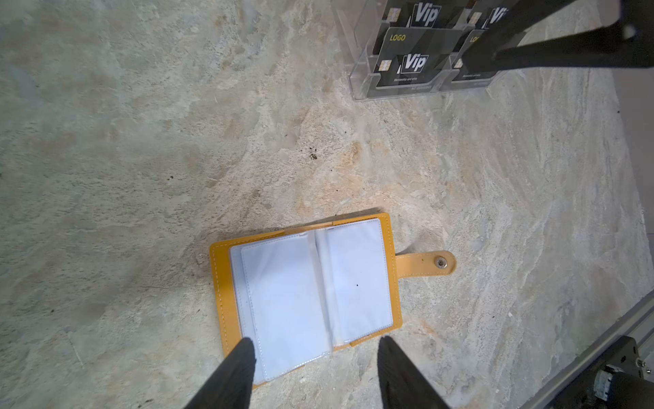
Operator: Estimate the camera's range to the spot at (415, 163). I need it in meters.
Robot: Around 0.238 m.
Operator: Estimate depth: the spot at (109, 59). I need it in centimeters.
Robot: Around 15.4 cm.
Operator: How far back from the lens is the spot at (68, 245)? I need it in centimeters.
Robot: Around 14.1 cm.
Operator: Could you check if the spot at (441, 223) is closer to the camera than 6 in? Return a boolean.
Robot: False
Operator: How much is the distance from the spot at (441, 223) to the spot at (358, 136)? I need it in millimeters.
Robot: Around 127 mm.
